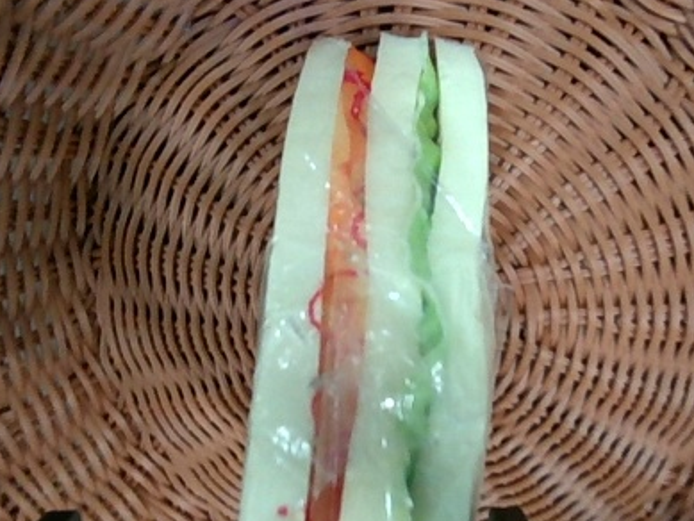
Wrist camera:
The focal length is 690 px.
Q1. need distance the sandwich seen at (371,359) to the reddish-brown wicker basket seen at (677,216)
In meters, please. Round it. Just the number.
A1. 0.12

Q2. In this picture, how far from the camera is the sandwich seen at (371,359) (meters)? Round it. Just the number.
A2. 0.15

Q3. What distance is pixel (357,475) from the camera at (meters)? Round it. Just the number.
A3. 0.15

